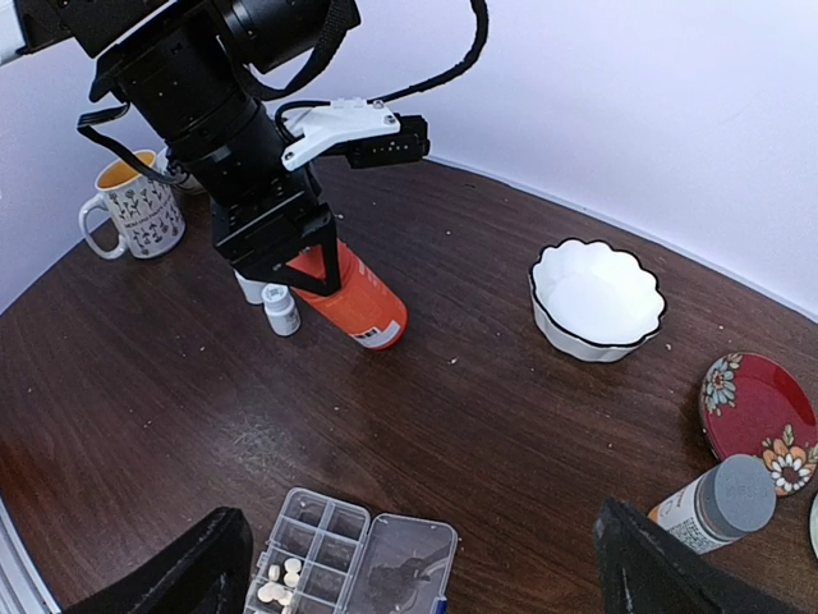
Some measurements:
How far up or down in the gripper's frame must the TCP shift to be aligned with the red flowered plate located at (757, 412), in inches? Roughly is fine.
down 6in

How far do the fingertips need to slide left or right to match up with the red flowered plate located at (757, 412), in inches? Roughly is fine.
right 13in

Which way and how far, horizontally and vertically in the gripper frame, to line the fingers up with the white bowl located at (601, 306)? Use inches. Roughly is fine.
right 7in; down 3in

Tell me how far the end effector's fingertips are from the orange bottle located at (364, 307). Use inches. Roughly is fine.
about 10in

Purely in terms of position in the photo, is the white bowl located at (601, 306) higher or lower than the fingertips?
higher

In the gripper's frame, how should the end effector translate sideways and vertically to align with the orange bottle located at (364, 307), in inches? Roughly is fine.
left 2in; down 2in

